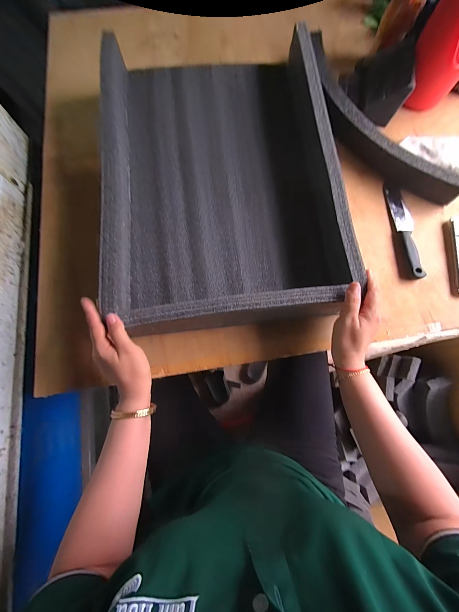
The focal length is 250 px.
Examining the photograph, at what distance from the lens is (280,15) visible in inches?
26.52

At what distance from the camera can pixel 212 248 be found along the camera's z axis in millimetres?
472

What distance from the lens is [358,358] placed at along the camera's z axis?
1.189 ft

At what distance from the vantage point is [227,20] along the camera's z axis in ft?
2.22

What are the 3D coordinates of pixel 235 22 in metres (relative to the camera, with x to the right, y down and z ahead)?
(0.017, -0.755, 0.677)

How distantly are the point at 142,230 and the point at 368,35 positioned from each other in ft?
2.63

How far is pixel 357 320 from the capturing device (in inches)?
14.07

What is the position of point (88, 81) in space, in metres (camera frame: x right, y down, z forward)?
(-0.332, -0.528, 0.598)

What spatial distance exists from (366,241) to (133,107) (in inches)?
21.95

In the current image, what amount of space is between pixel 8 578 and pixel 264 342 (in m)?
0.54

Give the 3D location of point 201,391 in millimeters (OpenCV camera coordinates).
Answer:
(-123, 372, 1110)

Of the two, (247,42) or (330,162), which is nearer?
(330,162)

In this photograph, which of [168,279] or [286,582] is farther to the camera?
[168,279]

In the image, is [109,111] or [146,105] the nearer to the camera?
[109,111]

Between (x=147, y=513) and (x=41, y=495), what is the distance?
0.645ft

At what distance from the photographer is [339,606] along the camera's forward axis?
0.16m

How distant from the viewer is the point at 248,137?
0.52m

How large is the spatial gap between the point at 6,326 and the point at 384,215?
76.1 centimetres

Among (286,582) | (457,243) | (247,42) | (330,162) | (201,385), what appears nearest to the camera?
(286,582)

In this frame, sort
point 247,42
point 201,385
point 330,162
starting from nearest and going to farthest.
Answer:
point 330,162, point 247,42, point 201,385

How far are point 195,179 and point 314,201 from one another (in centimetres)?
23.6

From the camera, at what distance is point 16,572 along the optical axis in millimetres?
403

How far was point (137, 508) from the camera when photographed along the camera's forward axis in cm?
33.8
